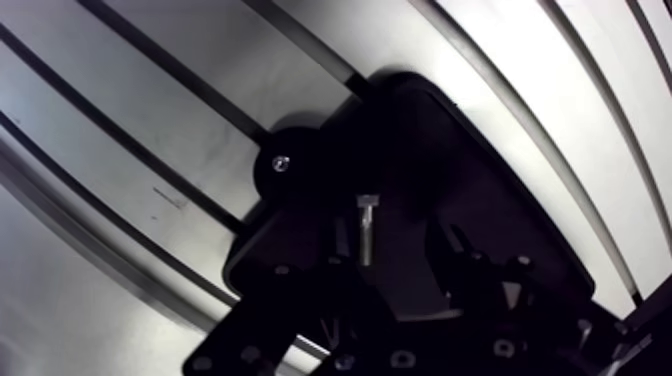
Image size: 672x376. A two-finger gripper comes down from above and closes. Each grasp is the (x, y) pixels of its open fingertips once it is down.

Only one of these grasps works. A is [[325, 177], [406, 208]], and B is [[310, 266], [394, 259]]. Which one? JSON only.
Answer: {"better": "A", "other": "misses"}

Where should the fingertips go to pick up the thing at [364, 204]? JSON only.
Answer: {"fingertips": [[360, 255], [376, 153]]}

